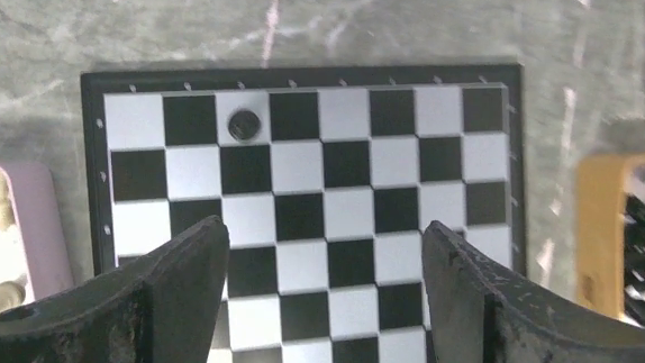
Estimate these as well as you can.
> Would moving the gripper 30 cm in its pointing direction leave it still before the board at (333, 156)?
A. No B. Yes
A
